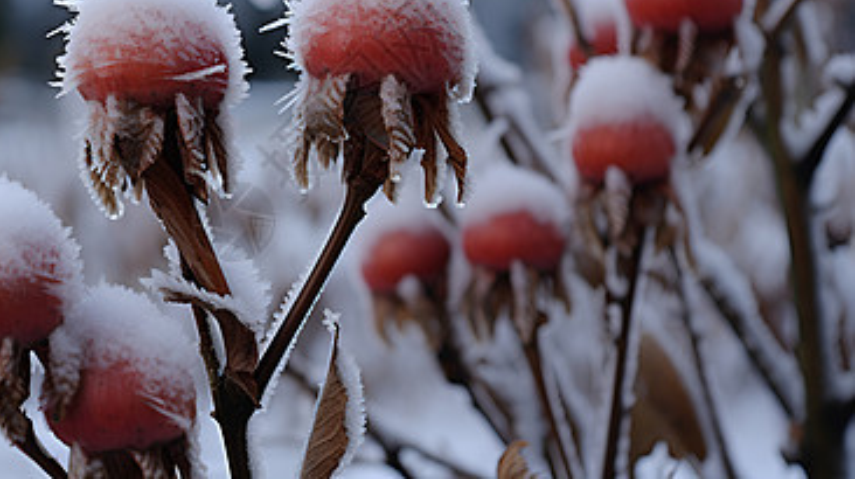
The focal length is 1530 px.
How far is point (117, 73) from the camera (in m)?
0.191
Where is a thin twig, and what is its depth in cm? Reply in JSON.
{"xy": [314, 279], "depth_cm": 19.6}
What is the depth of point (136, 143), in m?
0.191
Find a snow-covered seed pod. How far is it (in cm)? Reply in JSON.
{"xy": [381, 59], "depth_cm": 19.0}
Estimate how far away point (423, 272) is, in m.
0.320
